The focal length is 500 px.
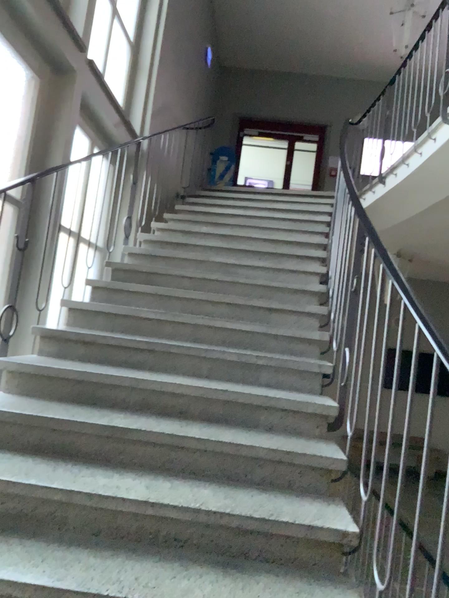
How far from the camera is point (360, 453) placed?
1865 mm

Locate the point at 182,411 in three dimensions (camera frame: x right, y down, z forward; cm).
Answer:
(-19, 55, 231)

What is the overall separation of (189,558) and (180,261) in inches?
98.6

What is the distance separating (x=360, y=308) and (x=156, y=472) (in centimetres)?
105

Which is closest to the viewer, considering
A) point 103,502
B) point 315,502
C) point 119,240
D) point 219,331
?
point 103,502

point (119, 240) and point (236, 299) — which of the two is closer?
point (236, 299)

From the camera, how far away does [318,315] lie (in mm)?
3213

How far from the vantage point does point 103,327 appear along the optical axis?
2.97m

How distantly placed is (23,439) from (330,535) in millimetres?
1231

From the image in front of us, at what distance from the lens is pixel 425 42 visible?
4145 mm

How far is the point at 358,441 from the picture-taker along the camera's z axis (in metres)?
1.94

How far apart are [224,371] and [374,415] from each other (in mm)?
988

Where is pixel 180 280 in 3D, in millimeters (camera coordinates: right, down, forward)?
(-309, -86, 3553)

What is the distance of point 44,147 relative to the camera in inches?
132

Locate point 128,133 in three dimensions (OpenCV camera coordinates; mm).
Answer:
(-844, -1416, 4453)

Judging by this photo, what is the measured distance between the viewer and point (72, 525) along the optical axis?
5.57 ft

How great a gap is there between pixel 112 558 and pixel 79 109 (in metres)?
3.20

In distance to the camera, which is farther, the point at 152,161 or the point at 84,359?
the point at 152,161

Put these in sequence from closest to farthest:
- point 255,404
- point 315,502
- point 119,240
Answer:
point 315,502 → point 255,404 → point 119,240

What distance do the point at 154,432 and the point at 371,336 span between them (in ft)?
3.08

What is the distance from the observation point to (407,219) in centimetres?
500

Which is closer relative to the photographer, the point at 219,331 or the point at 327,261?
the point at 219,331

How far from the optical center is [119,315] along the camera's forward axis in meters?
3.04
